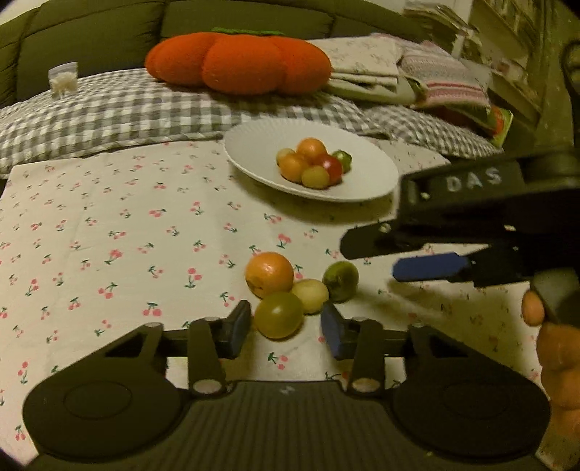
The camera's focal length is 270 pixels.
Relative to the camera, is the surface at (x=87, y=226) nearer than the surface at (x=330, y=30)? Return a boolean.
True

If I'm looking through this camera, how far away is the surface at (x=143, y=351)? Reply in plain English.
Around 2.8 inches.

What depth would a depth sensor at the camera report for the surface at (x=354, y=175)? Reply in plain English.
Approximately 12.6 inches.

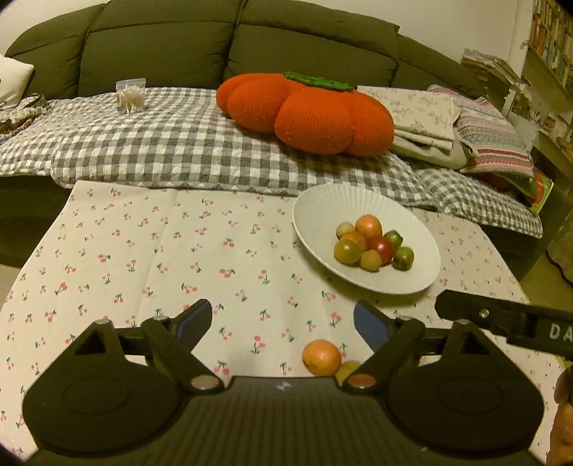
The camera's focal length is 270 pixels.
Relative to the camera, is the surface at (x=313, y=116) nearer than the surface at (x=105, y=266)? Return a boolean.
False

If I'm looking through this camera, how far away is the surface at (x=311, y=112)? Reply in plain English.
Around 14.8 inches.

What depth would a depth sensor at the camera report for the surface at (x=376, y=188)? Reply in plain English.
Approximately 17.6 inches.

